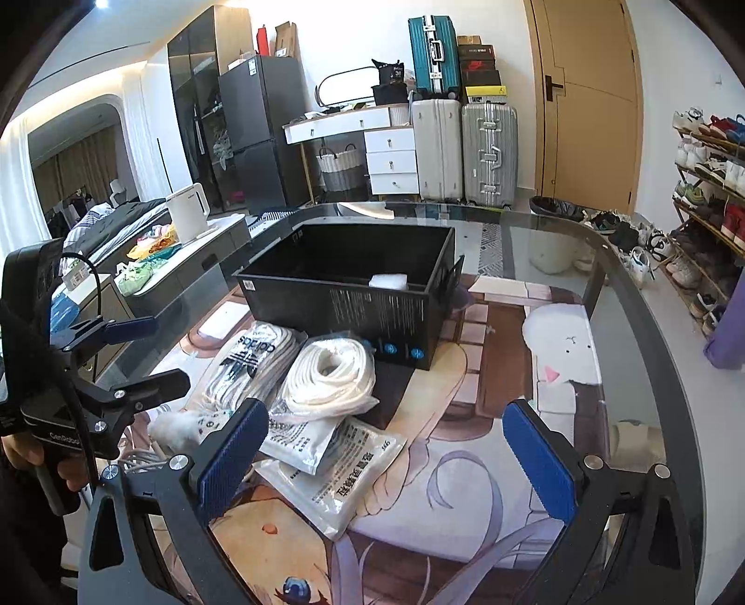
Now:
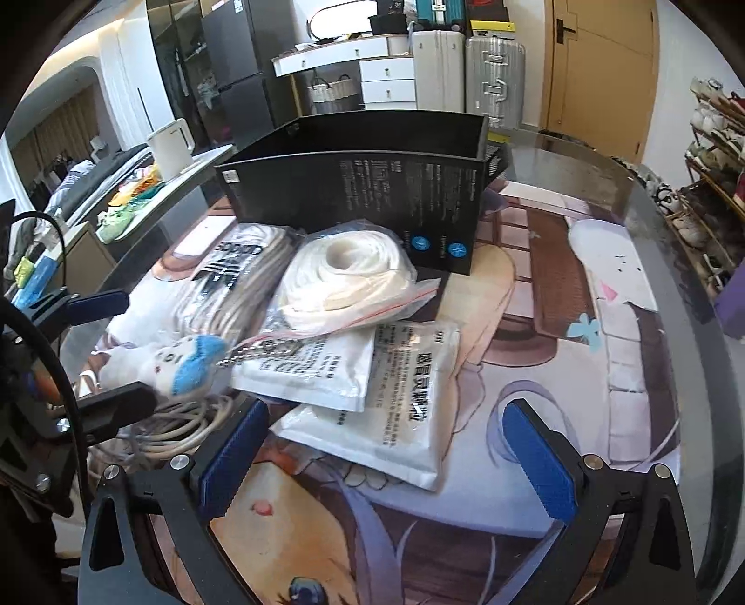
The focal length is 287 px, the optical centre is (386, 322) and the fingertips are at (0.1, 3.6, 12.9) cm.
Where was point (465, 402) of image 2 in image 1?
[414, 465]
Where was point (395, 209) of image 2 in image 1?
[370, 325]
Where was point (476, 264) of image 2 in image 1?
[435, 360]
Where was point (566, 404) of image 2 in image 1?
[493, 468]
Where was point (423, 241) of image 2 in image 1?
[392, 347]
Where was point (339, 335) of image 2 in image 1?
[314, 423]
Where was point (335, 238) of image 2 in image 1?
[326, 346]
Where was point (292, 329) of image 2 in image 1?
[289, 414]
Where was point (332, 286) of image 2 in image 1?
[317, 389]
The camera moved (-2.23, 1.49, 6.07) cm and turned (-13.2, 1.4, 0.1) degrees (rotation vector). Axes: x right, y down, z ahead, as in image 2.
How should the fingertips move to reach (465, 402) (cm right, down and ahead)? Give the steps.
In image 1: (414, 465)
Lens distortion: small
Corrected for the turn = (414, 465) rotated by (13.2, -1.4, -0.1) degrees = (405, 390)
Disparity in x = 405 − 465 = -60 px
Pixels from centre = 405 − 386 = 19 px
Depth = (focal length × move right − pixels from centre × move ahead) ÷ disparity = (287 × (-2.23) − 19 × 6.07) ÷ (-60) = (-640.01 − 115.33) ÷ (-60) = -755.34 ÷ (-60) = 12.6 cm
Right of the camera ≈ 3.6 cm
Down from the camera ≈ 3.7 cm
From the fingertips = (right, down, depth) − fingertips = (3.6, 3.7, 12.6) − (0.1, 3.6, 12.9) = (3.5, 0.1, -0.3) cm
Would the fingertips close on that exact spot? maybe
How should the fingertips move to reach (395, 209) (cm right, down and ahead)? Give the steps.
In image 1: (370, 325)
Lens distortion: too large to triangulate
Estimated depth ≈ 14.7 cm
Right of the camera ≈ 0.5 cm
Down from the camera ≈ -6.1 cm
From the fingertips = (right, down, depth) − fingertips = (0.5, -6.1, 14.7) − (0.1, 3.6, 12.9) = (0.4, -9.7, 1.8) cm
Would the fingertips close on that exact spot? no
